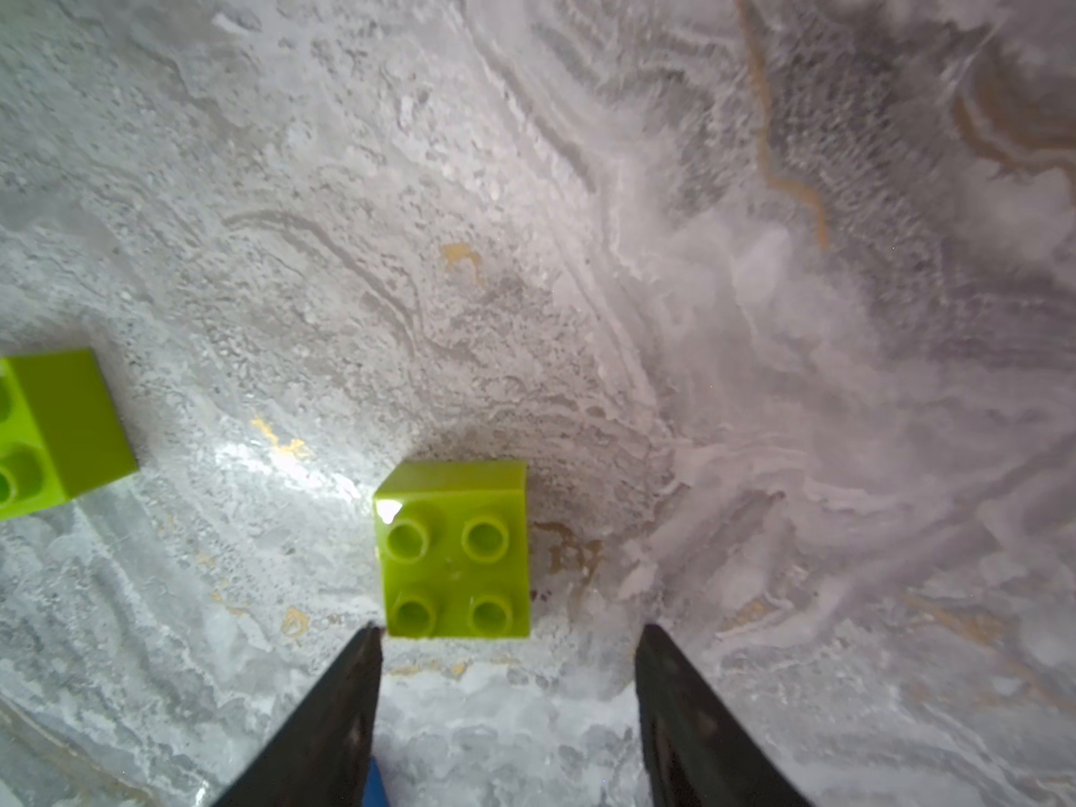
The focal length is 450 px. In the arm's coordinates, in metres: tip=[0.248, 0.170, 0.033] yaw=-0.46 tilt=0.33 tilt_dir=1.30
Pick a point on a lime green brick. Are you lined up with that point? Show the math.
Lime green brick: at (453, 552)
Going straight down, the gripper lands at: (505, 647)
Gap right in the picture ≈ -0.011 m
Gap up in the picture ≈ 0.020 m
Picture right, in the arm's axes = (cos(yaw), sin(yaw)) = (cos(-0.46), sin(-0.46)) = (0.896, -0.444)
Picture up, in the arm's axes = (-sin(yaw), cos(yaw)) = (0.444, 0.896)
Move = gap right · picture right + gap up · picture up = -0.011 · (0.896, -0.444) + 0.020 · (0.444, 0.896) = (-0.001, 0.023) m
Goal = tip + move = (0.248, 0.170) + (-0.001, 0.023) = (0.247, 0.193) m
Distance to move = √((-0.001)² + 0.023²) = 0.023 m
Lined up (within 0.02 m)? 0.023 ≥ 0.02, so no
